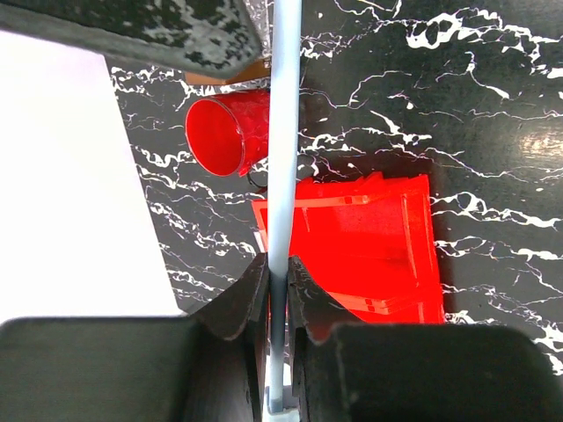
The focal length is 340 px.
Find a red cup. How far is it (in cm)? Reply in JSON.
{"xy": [225, 123], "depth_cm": 42.7}
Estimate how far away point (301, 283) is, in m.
0.103
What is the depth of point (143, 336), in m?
0.034
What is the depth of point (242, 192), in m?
0.512
